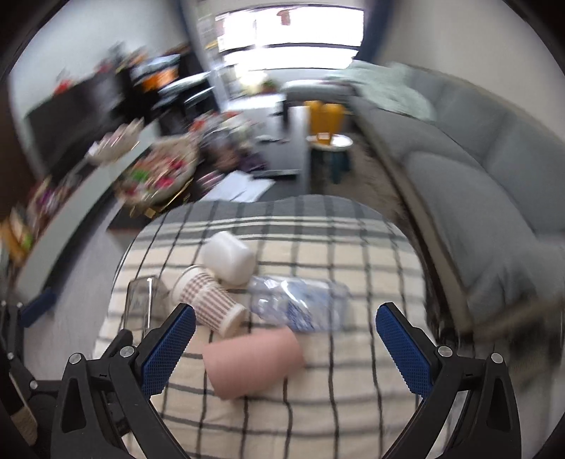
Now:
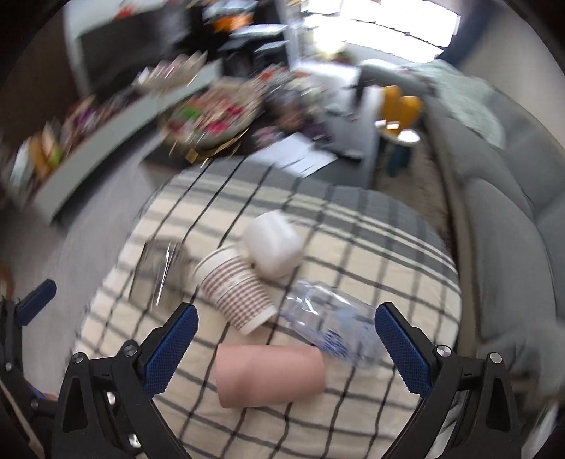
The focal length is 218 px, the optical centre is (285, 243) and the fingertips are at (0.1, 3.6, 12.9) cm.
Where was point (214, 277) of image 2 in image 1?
[187, 292]
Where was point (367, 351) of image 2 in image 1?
[338, 321]
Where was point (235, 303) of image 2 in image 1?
[208, 308]
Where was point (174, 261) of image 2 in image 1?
[155, 296]
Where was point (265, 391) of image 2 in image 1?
[254, 376]
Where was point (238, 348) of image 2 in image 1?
[219, 342]
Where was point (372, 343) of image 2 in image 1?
[341, 313]
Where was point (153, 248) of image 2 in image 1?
[136, 289]
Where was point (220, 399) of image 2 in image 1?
[219, 395]
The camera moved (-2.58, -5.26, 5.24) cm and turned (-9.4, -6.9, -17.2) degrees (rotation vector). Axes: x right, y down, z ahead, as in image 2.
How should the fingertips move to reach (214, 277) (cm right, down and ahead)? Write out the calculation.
Match in image 1: (187, 292)
Lens distortion: small
With the camera's turn undone = (187, 292) rotated by (9.4, 6.9, 17.2) degrees = (214, 229)
Parallax in y = 229 - 277 = -48 px
Pixels from centre = 229 - 243 = -14 px
Depth = (focal length · move down - pixels from centre · move ahead) / parallax = (218 · (-5.26) - (-14) · 5.24) / (-48) = (-1146.68 - (-73.36)) / (-48) = -1073.32 / (-48) = 22.4 cm
Right of the camera ≈ -7.7 cm
Down from the camera ≈ 3.7 cm
From the fingertips = (right, down, depth) - fingertips = (-7.7, 3.7, 22.4) - (0.1, 3.6, 12.9) = (-7.8, 0.1, 9.5) cm
Is that point where the fingertips would close? no
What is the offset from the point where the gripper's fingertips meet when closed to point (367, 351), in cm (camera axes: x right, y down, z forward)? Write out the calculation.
Match in image 1: (338, 321)
Lens distortion: too large to triangulate
Depth ≈ 19.5 cm
Right of the camera ≈ 8.5 cm
Down from the camera ≈ 11.3 cm
From the fingertips = (right, down, depth) - fingertips = (8.5, 11.3, 19.5) - (0.1, 3.6, 12.9) = (8.4, 7.7, 6.6) cm
Is that point where the fingertips would close? no
